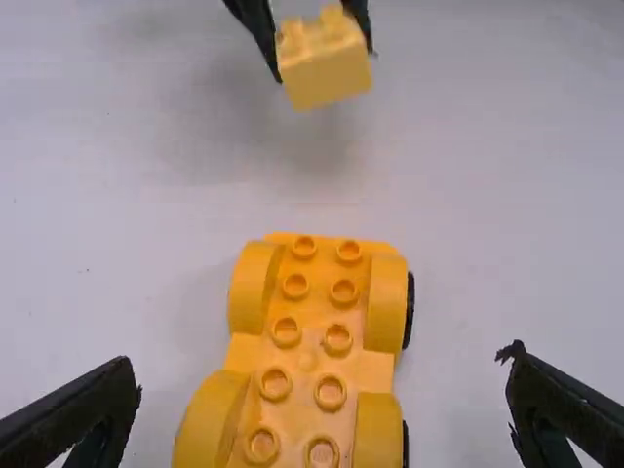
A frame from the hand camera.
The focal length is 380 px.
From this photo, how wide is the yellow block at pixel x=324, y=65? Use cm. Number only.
3.2
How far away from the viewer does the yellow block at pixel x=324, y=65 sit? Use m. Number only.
0.138
